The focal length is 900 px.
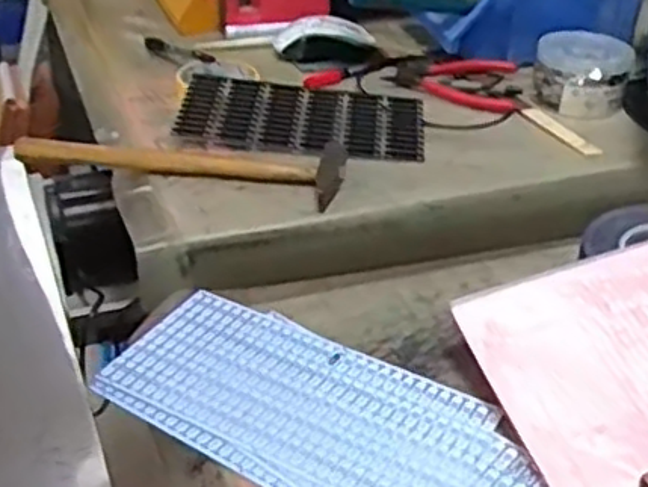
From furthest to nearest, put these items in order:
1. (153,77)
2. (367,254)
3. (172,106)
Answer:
(153,77) > (172,106) > (367,254)

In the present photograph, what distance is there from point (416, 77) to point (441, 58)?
2.29 inches

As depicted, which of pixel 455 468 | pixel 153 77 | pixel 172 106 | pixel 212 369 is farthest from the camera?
pixel 153 77

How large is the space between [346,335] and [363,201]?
179mm

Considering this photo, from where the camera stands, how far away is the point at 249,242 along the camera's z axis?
0.74m

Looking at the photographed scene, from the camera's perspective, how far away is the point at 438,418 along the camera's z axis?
563mm

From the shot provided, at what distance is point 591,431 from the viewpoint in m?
0.53

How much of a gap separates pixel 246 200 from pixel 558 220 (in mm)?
294

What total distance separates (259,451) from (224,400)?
0.155 feet

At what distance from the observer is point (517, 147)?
0.88 m

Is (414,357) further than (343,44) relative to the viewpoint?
No

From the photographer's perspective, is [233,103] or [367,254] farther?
[233,103]

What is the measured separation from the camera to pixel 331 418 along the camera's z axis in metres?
0.56

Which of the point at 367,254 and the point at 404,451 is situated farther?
the point at 367,254

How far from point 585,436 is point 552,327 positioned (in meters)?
0.08

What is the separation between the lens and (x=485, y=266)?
709 mm

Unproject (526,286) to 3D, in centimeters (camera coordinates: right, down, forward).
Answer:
(13.6, 2.9, 60.5)

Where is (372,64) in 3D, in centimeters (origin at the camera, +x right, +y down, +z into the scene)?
(5.6, -20.8, 104.4)

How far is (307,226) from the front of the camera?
759mm

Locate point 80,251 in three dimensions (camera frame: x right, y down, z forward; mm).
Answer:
(-260, 9, 955)

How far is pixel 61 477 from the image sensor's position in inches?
25.31

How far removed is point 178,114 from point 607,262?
0.46 metres

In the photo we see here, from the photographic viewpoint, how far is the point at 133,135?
34.54 inches
